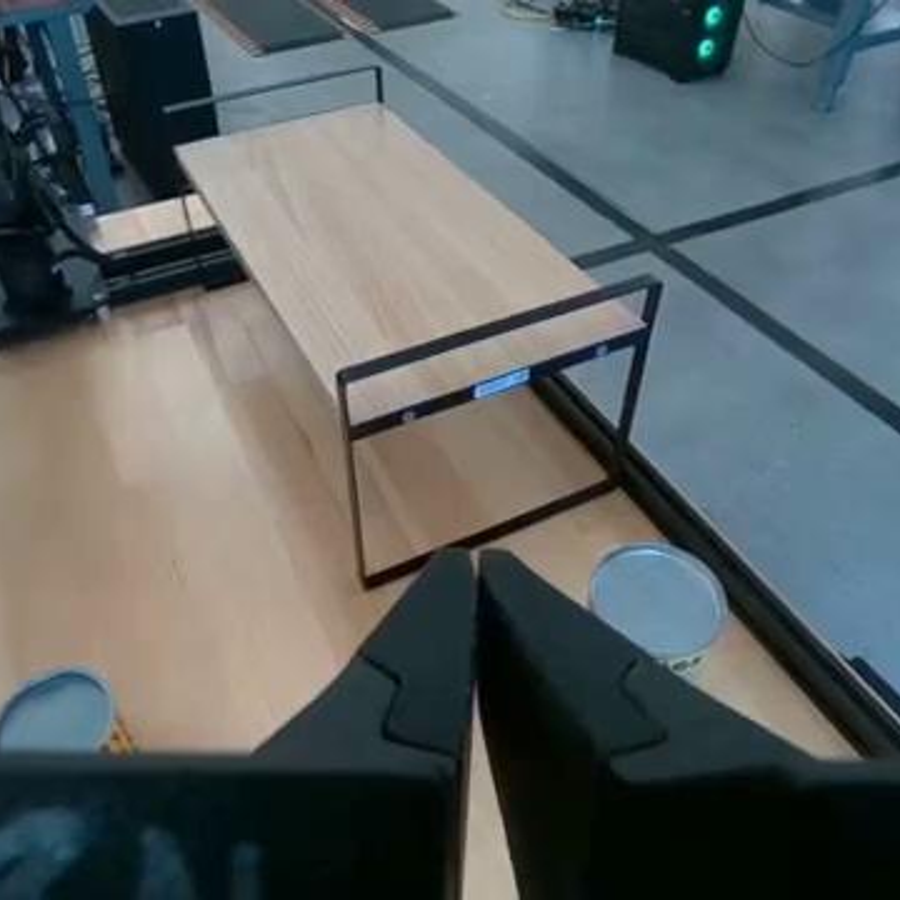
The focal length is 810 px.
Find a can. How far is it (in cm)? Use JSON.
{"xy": [58, 713], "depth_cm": 42.4}
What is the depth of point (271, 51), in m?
3.775
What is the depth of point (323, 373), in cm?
46.9
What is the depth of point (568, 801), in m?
0.066
